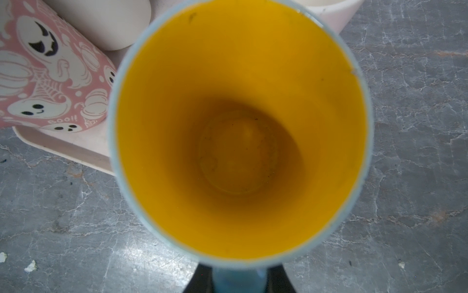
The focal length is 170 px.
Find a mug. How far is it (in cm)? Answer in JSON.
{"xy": [57, 75], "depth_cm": 11.4}
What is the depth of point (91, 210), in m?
0.16
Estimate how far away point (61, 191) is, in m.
0.16
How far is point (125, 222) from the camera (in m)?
0.16
